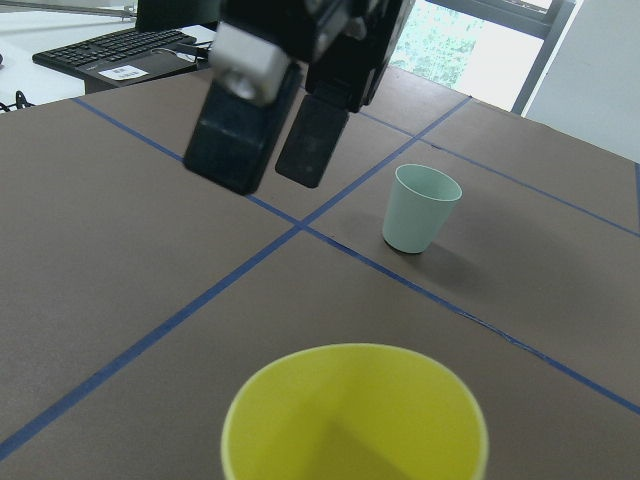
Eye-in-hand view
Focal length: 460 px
What's the camera depth reading for the point at 179,251? Use a full sentence.
Answer: In this image, the depth of the point at 179,251 is roughly 46.1 centimeters.
Which has the larger depth value, the point at 180,158 or the point at 512,329? Use a full sentence.
Answer: Measured from the camera, the farther of the point at 180,158 and the point at 512,329 is the point at 180,158.
What's the z-distance of the point at 217,139 from the camera? Use a full sentence.
Answer: The image puts the point at 217,139 at a depth of 11.9 centimeters.
Quick one: the point at 433,308 nearer the lens than the point at 182,147?
Answer: Yes.
Check whether the distance from the camera to the point at 372,91 exceeds 8.3 centimeters.
Answer: Yes.
Not the pixel distance, the real one: how far is the point at 179,251 from the point at 180,158? Use a full sentence.
Answer: The point at 180,158 lies at a distance from the point at 179,251 of about 18.7 centimeters.
